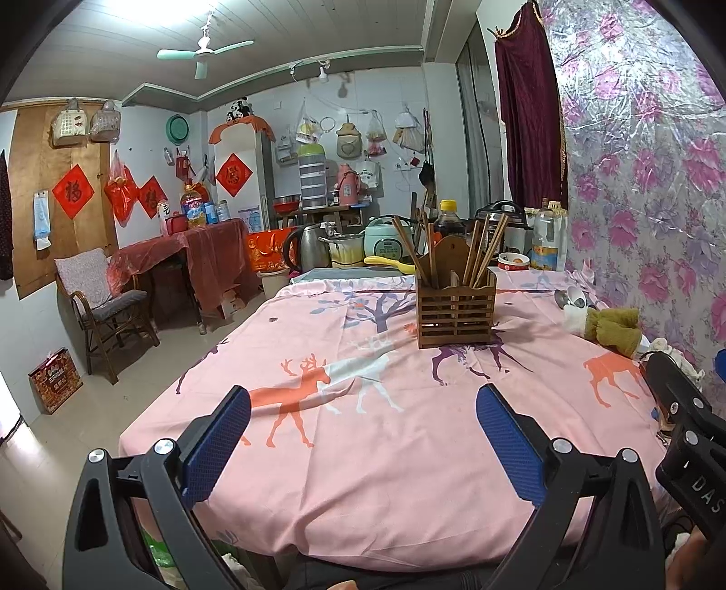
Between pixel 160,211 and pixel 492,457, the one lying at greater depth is pixel 160,211.
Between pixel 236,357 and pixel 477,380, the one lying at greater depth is pixel 236,357.
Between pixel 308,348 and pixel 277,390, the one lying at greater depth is pixel 308,348.
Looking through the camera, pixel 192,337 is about 180.9 cm away.
